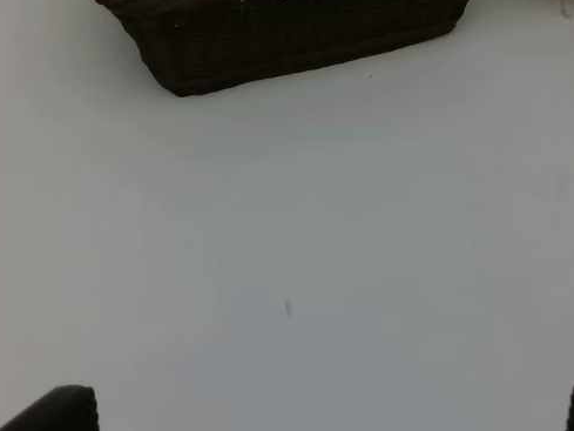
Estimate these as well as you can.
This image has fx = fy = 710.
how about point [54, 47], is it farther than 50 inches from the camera No
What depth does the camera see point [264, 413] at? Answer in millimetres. 366 millimetres, roughly.
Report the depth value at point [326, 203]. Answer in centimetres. I'd say 44.6 centimetres.
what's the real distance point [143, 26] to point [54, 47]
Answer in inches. roughly 5.2 inches
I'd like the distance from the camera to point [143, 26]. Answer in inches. Maybe 17.3 inches.
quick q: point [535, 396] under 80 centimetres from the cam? Yes
